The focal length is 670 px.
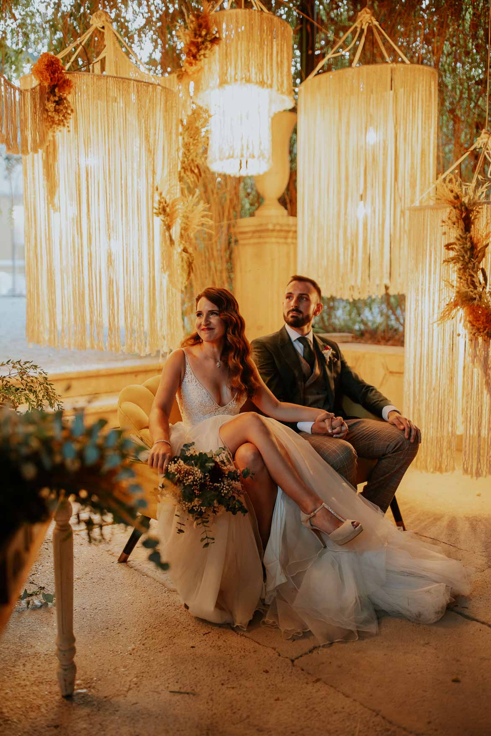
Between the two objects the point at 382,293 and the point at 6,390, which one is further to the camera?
the point at 382,293

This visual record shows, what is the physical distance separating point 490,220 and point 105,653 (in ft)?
7.93

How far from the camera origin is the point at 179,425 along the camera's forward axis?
8.95ft

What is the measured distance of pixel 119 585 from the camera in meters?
2.52

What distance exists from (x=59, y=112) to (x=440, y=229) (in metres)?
1.79

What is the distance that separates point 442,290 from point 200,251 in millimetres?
1852

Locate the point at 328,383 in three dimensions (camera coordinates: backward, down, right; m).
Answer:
(-3.22, 0.07, 0.40)

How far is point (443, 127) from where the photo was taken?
4551 millimetres

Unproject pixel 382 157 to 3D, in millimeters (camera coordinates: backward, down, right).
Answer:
(-3244, -1028, 668)

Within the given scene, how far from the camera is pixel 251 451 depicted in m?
2.41

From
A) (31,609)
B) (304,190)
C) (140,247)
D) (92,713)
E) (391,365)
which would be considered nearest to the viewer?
(92,713)

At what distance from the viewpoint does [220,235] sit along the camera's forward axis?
4621mm

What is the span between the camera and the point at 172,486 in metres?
2.19

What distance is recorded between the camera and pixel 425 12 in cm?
449

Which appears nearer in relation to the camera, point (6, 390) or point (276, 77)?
point (6, 390)

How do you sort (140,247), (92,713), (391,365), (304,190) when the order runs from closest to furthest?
(92,713), (140,247), (304,190), (391,365)

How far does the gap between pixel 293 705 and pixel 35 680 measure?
73 centimetres

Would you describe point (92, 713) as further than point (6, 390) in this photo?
No

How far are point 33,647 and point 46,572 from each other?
1.90ft

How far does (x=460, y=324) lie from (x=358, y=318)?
1.93 meters

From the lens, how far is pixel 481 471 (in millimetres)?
3211

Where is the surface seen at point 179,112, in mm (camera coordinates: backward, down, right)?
(-3238, -1241, -319)

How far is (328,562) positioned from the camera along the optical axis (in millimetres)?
2320
